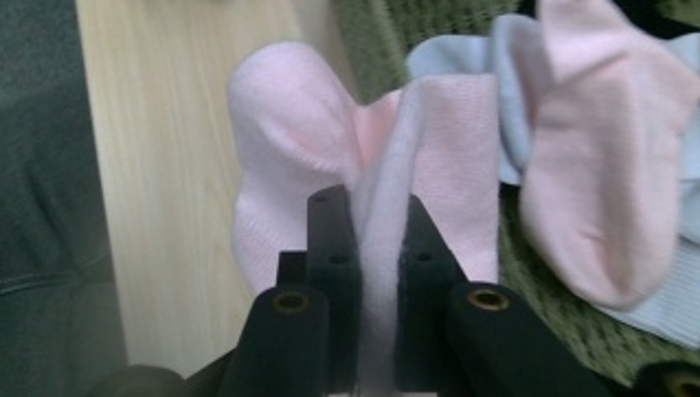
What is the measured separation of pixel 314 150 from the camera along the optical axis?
110mm

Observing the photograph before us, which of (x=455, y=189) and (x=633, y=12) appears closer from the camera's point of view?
(x=455, y=189)

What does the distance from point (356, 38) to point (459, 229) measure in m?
0.160

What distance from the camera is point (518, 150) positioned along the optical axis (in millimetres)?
262

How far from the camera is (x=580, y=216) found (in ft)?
0.812

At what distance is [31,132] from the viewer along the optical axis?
1.287 ft

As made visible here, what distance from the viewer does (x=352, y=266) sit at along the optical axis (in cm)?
7.8

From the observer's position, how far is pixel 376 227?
0.293 ft

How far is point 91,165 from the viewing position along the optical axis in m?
0.396

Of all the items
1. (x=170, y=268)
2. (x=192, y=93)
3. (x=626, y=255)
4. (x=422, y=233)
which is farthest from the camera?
(x=192, y=93)

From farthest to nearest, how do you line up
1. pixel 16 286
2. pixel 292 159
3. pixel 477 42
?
pixel 16 286
pixel 477 42
pixel 292 159

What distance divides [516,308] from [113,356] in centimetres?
39.4

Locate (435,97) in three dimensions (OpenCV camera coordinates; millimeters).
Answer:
(20, -24, 116)

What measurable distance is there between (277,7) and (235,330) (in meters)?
0.215

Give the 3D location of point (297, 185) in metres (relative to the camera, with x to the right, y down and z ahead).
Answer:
(-0.013, -0.003, 0.118)

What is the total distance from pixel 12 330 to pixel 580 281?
406 millimetres

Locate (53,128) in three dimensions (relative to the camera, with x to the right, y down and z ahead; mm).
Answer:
(-257, -61, 396)

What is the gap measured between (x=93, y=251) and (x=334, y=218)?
1.312 feet

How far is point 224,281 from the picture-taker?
0.292 m

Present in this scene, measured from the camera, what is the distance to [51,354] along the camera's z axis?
362 mm

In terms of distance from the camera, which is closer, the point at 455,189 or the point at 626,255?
the point at 455,189

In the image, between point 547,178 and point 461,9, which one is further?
point 461,9

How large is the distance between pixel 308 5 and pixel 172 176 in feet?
0.484
